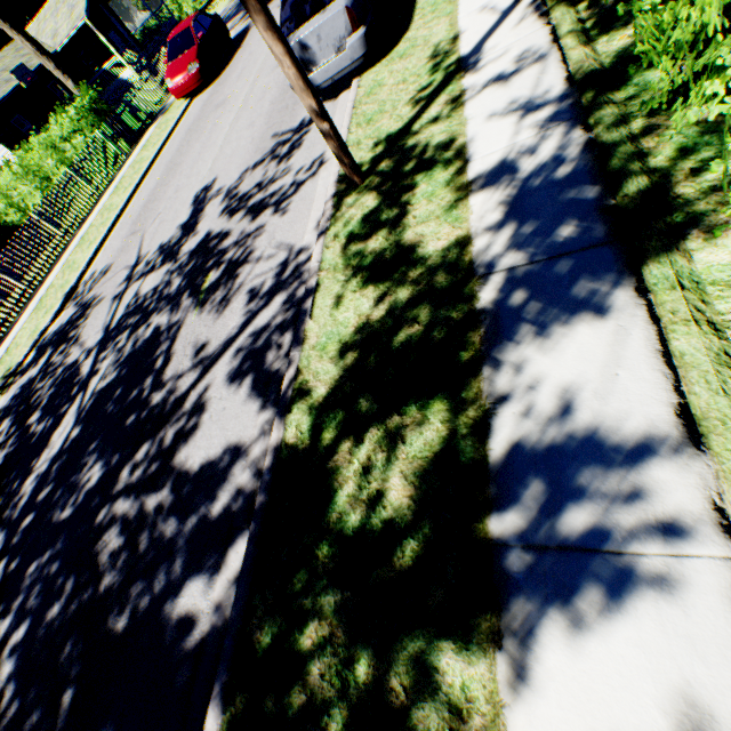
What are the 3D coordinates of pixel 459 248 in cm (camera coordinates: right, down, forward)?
(94, -117, 365)

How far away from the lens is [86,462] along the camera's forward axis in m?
5.43

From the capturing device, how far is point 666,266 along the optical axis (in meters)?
2.59

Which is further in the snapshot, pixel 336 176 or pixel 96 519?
pixel 336 176

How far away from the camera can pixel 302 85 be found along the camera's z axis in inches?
163

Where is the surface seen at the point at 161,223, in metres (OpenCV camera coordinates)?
(-5.12, -3.57, 9.19)

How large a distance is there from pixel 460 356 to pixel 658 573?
1.79 meters

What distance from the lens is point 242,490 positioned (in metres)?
3.69

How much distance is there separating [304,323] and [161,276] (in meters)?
4.86

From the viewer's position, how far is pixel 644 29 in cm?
326

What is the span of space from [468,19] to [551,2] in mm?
1483

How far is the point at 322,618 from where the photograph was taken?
260cm

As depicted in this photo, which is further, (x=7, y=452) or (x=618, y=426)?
(x=7, y=452)

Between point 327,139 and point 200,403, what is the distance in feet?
12.3

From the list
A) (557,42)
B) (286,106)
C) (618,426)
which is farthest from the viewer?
(286,106)

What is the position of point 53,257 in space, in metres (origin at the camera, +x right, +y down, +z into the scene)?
(-11.79, -4.07, 13.80)

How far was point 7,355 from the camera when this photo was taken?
998 cm

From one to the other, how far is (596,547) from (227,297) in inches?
215

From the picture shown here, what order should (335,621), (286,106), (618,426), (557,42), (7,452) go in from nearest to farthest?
(618,426) → (335,621) → (557,42) → (7,452) → (286,106)

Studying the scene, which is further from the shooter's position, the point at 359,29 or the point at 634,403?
the point at 359,29

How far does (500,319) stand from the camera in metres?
3.05

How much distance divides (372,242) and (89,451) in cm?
520

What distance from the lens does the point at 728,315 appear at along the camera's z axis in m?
2.36
